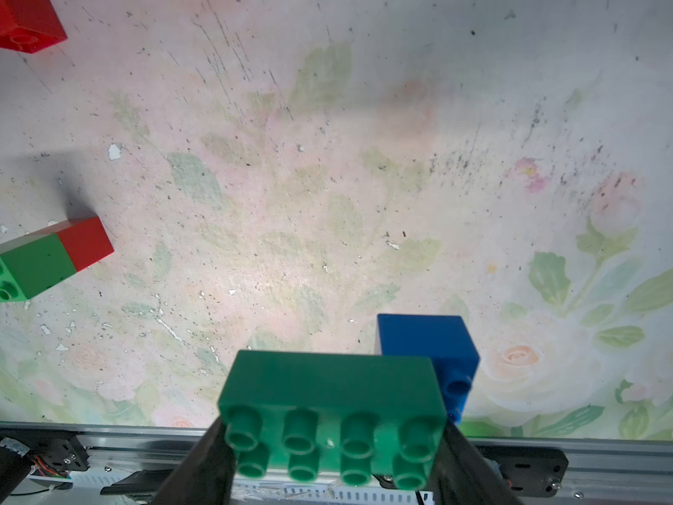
Calculate the distance from the spot at (513, 165) to the spot at (398, 299). Use centimetres.
12.7 cm
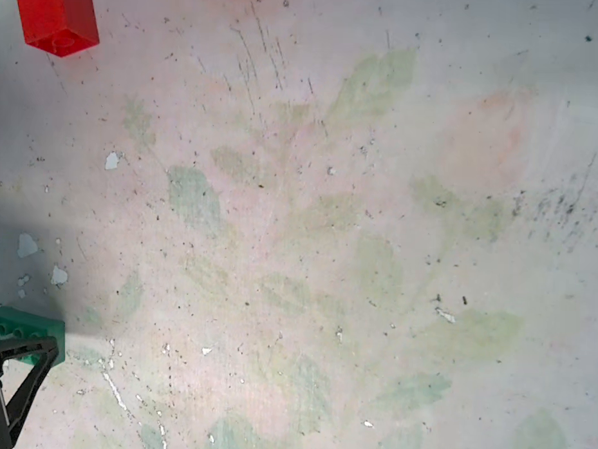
Calculate the distance from the spot at (477, 222) to the spot at (270, 361). Use centimetres.
14.1 cm
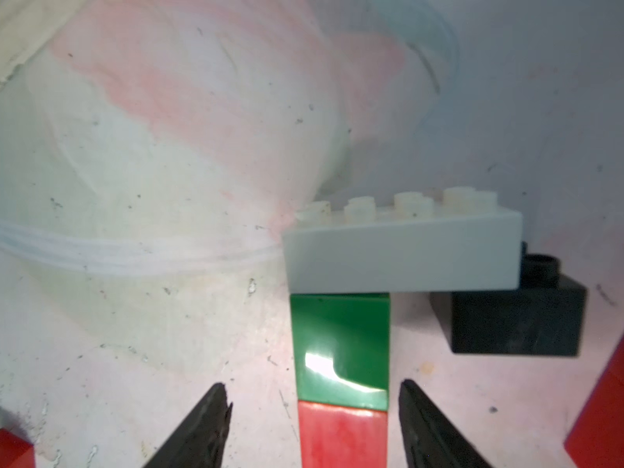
Calculate the distance from the spot at (243, 176) to the spot at (483, 85). Use centimetres.
9.2 cm
